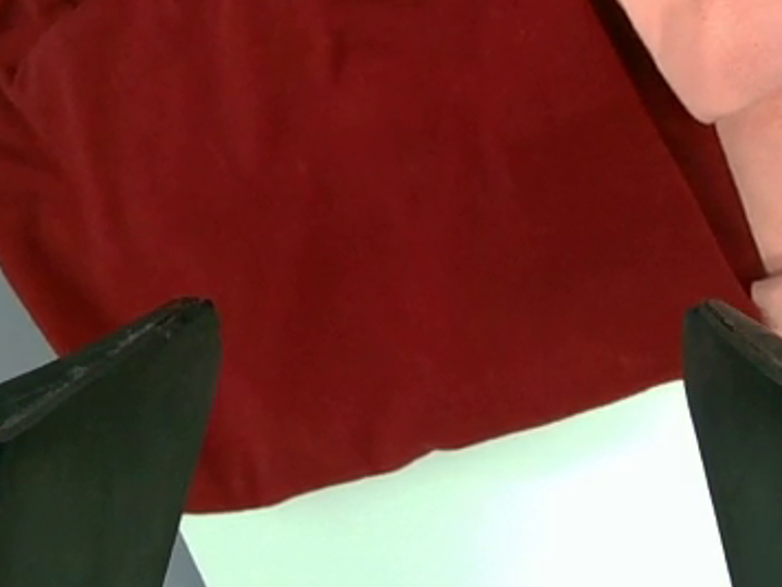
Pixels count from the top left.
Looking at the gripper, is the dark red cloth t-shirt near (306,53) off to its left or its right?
Left, I think.
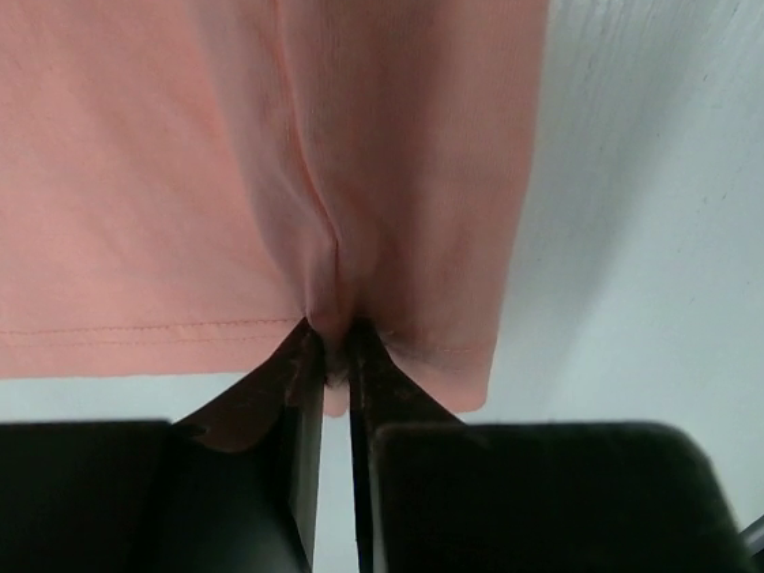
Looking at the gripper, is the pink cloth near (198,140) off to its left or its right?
Left, I think.
